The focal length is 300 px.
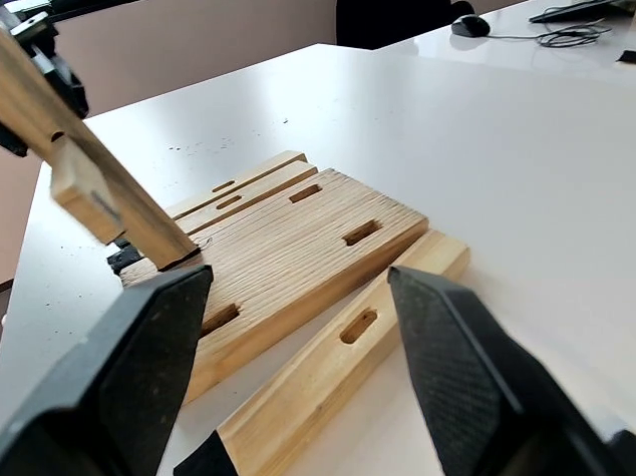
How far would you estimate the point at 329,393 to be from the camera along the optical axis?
151mm

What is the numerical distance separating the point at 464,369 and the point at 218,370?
154mm

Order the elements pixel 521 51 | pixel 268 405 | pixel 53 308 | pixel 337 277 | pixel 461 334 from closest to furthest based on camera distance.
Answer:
pixel 461 334 < pixel 268 405 < pixel 337 277 < pixel 53 308 < pixel 521 51

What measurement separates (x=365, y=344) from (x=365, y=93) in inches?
19.12

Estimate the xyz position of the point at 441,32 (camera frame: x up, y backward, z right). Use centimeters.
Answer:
(48.9, -76.4, 29.5)

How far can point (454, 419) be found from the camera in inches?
2.51

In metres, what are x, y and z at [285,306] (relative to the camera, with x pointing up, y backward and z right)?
(-0.043, -0.191, -0.021)

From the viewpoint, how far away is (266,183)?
312mm

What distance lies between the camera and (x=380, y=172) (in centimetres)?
34.3

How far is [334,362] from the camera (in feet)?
0.529

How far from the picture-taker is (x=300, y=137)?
0.450 metres

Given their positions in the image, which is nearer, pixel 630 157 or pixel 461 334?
pixel 461 334

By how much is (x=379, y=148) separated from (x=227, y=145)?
234 mm

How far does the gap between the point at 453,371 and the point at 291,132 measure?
17.85 inches

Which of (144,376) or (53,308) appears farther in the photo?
(53,308)

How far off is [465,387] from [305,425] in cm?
10.8

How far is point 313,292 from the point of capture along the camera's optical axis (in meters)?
0.198

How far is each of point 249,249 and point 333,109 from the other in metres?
0.352

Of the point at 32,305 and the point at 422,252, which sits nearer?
the point at 422,252

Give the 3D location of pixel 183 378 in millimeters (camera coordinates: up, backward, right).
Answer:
(-37, -79, -36)

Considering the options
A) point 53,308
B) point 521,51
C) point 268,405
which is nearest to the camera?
point 268,405

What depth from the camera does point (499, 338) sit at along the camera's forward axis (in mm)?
60

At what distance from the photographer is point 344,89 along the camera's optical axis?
22.49 inches
